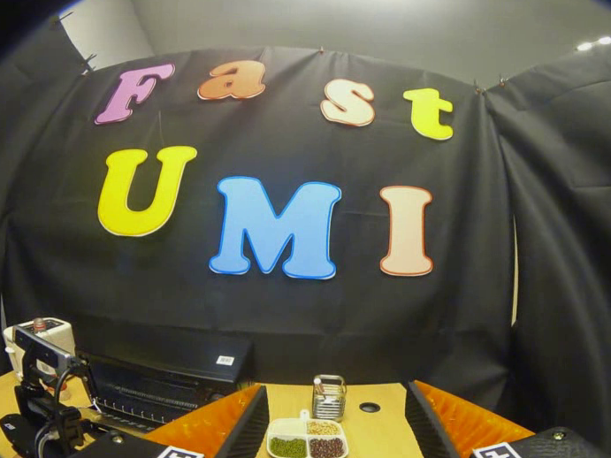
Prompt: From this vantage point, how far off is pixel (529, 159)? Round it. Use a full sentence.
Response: Relative to the camera, pixel (529, 159) sits at a depth of 37 inches.

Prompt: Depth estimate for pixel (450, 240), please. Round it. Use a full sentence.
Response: The image puts pixel (450, 240) at a depth of 36 inches.

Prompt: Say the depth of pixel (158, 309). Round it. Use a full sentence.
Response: Looking through the camera, pixel (158, 309) is about 30 inches away.

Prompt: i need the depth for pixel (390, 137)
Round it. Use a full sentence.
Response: Pixel (390, 137) is at a depth of 40 inches.

